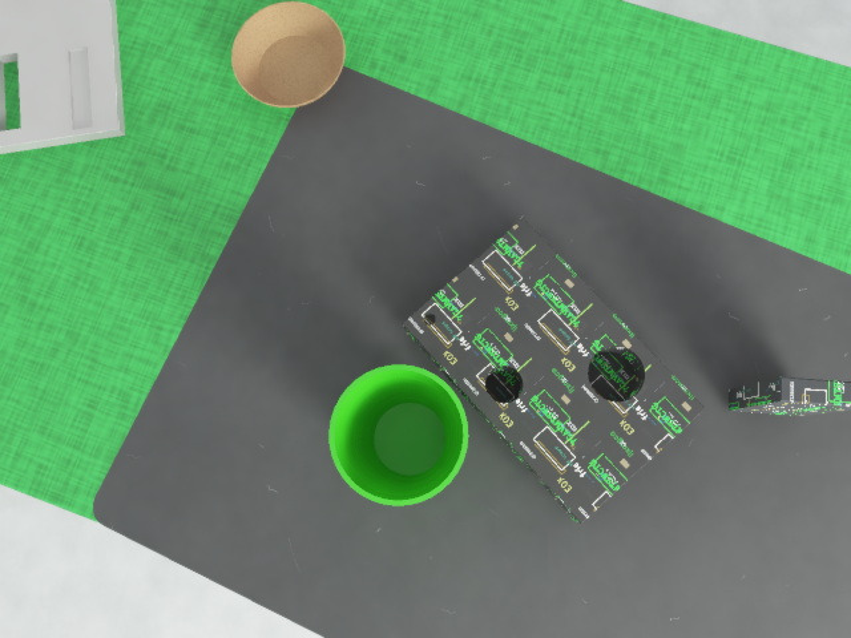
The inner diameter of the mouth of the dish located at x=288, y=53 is 3 inches.
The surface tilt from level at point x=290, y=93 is 0 deg.
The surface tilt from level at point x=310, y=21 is 57 deg.
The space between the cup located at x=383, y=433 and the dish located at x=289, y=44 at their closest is 9 inches.
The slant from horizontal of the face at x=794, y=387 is 0 deg.
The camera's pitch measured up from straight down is 11 deg.
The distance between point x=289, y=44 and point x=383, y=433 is 12 inches.
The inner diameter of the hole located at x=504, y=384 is 1 inch.
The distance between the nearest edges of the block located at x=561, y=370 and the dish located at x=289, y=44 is 7 inches.
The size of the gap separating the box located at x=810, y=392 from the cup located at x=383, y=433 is 7 inches.
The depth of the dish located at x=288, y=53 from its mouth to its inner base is 1 inch.
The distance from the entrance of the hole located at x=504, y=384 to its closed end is 1 inch.
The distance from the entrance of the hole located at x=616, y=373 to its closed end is 1 inch.
